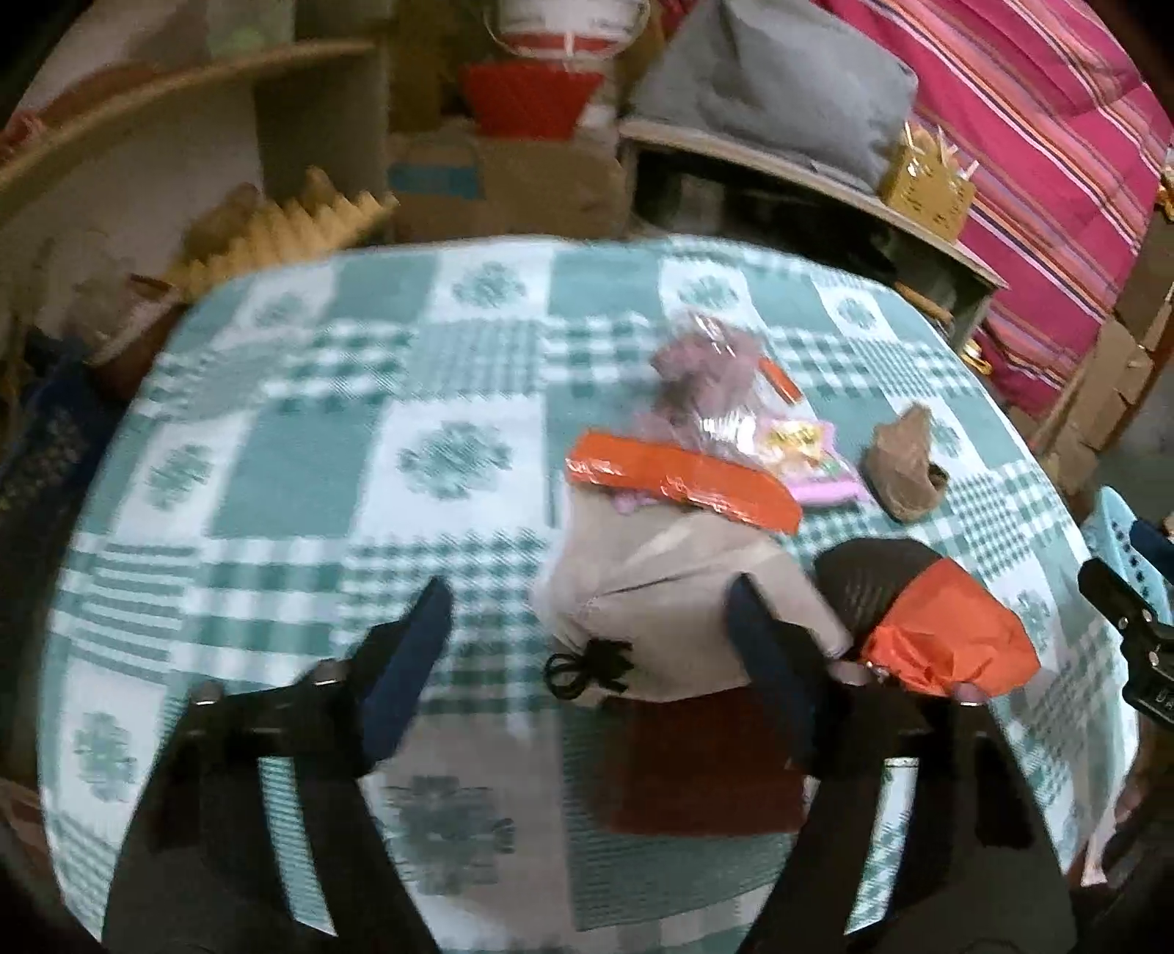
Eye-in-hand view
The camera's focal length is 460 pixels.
Assuming x increases rightward, does the pink packet at (815, 459) have a larger x-coordinate than the image's centre pixel?
yes
For someone standing opposite the camera and facing it, is the checked worktop at (294, 470) to their left or right of the orange wrapper at (683, 481)?
right
If the robot turns its camera a little to the left, does the crumpled brown paper at (907, 470) move toward the middle of the view?
no
Sorting objects by depth in ascending order, with depth measured from the camera, which comes last, the pink packet at (815, 459) or the beige drawstring pouch at (661, 588)?
the pink packet
If the arm adds an item to the left end of the row formed by the checked worktop at (294, 470) and the orange wrapper at (683, 481), which one does it go next to, the orange wrapper at (683, 481) or the checked worktop at (294, 470)?
the checked worktop
